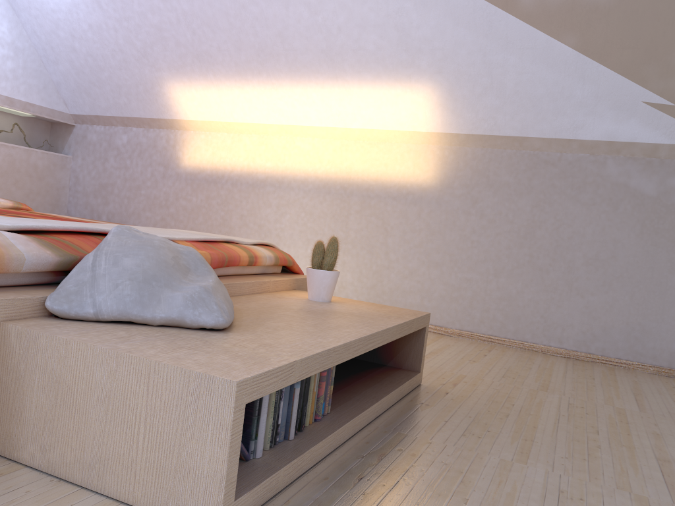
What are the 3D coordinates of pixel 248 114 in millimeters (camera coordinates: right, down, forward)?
(-659, -1023, 4312)

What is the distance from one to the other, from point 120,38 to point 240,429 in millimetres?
3931

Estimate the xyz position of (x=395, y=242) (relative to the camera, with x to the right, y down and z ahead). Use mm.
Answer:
(398, -70, 3988)

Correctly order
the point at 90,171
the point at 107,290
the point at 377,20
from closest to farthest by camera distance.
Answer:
the point at 107,290 < the point at 377,20 < the point at 90,171

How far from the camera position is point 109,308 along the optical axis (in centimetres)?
146

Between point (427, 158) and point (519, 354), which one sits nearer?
point (519, 354)

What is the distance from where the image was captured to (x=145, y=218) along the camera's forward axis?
4.83m

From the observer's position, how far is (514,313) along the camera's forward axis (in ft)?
12.1

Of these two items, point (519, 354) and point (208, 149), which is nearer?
point (519, 354)

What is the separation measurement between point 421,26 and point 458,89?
0.44 m

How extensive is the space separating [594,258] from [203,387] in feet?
9.81

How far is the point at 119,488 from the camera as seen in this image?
3.94 ft

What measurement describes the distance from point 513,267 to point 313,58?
1850 mm

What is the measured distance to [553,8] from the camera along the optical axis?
3035 millimetres

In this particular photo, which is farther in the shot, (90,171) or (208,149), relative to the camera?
(90,171)

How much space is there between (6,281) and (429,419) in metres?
1.36

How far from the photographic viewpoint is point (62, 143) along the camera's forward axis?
5.19 metres

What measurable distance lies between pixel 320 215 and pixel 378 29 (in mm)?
1343

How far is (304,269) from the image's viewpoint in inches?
168

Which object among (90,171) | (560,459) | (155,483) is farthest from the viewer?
(90,171)

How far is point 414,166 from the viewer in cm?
394

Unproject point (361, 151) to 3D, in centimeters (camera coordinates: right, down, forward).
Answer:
(17, -71, 409)

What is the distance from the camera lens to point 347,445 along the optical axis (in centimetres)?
168
